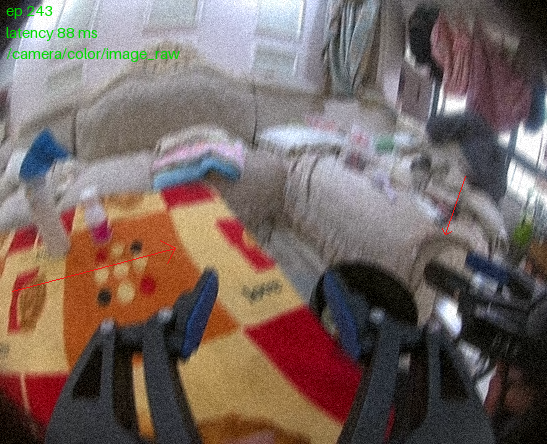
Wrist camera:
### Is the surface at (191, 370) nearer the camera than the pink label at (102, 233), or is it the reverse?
The surface at (191, 370).

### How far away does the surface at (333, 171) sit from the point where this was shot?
107 cm.

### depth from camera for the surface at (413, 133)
112 cm.

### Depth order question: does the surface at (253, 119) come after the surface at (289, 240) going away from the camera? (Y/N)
Y.

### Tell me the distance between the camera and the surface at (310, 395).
16 cm.

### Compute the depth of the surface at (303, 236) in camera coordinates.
124 cm.

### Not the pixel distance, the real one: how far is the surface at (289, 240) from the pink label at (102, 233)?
100 cm.

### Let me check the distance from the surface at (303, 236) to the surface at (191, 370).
110 cm.

